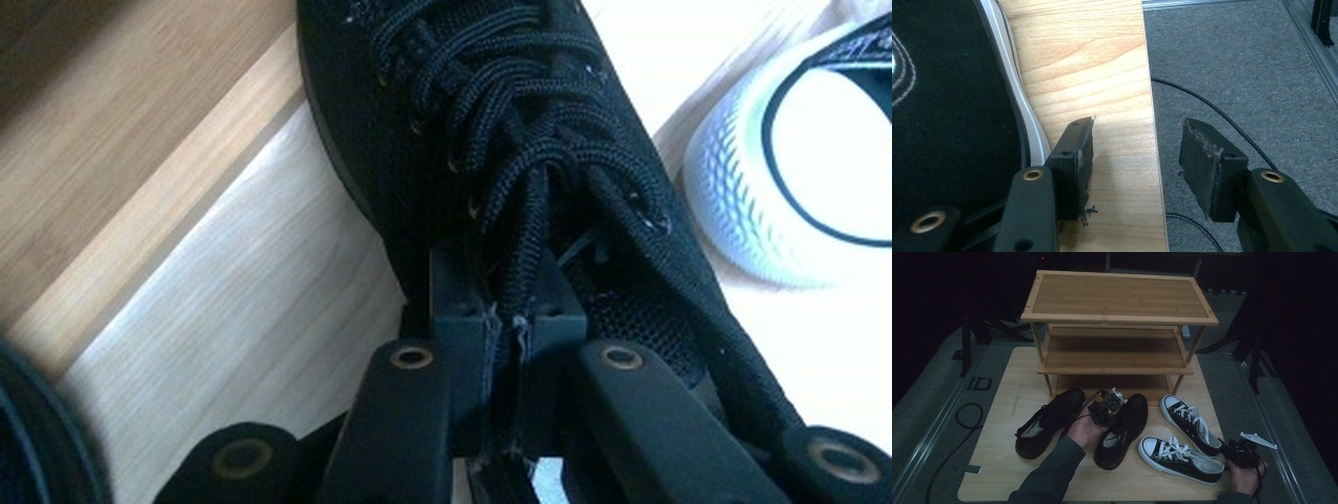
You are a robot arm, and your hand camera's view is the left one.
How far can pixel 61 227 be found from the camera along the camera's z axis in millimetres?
183

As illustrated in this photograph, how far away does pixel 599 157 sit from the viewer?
99 mm

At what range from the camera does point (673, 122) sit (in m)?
0.20

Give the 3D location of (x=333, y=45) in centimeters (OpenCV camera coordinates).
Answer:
(-3.5, -6.3, 15.5)

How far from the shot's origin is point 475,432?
0.271 feet

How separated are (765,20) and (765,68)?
0.06 meters

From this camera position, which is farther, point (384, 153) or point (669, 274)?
point (384, 153)

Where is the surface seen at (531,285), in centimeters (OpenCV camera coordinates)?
(1.4, 0.6, 8.7)

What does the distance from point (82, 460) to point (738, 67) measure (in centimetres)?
28.4

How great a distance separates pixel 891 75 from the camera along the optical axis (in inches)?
6.23

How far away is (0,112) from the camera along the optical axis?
0.19 metres

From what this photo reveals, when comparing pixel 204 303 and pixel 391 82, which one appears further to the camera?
pixel 204 303

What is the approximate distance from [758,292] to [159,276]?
22.3 cm

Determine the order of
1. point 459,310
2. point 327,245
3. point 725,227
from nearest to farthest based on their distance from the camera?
point 459,310 < point 725,227 < point 327,245

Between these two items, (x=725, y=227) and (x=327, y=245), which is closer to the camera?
(x=725, y=227)

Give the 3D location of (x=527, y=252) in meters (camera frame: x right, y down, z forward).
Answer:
(0.014, 0.000, 0.088)

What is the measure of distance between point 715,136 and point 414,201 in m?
0.11

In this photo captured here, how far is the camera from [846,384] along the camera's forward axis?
0.614 feet

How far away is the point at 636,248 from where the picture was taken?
0.10m

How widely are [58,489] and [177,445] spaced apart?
3.5cm

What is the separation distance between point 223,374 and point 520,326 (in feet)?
0.46

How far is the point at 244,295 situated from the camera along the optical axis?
0.18 meters

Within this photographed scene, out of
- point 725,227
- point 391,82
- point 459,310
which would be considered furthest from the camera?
point 725,227
